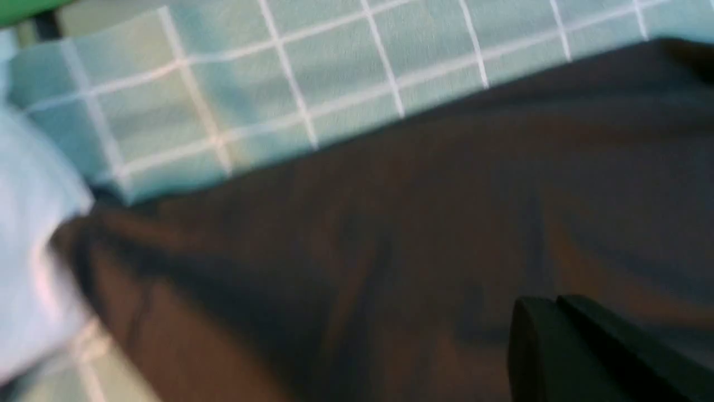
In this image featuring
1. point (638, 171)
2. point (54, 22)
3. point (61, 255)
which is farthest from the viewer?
point (638, 171)

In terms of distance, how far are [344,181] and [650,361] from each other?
0.561 ft

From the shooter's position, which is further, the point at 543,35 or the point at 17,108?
the point at 543,35

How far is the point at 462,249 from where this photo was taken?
0.808 feet

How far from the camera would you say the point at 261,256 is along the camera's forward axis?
0.785 feet

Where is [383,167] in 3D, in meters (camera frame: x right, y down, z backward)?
(0.012, -0.020, -0.245)

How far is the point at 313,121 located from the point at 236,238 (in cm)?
6.7

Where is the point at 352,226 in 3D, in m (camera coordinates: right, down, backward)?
(-0.003, 0.009, -0.243)

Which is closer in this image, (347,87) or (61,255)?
(61,255)

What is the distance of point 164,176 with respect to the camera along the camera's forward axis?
237 mm

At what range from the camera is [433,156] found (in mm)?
245

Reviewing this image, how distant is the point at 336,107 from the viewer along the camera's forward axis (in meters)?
0.248

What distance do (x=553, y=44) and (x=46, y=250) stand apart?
10.06 inches

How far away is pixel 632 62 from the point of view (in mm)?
264

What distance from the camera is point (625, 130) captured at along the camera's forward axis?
26.0 centimetres

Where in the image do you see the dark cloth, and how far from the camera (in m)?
(418,224), 0.246 m

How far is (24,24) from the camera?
229 millimetres

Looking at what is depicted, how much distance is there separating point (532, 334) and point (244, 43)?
7.75 inches
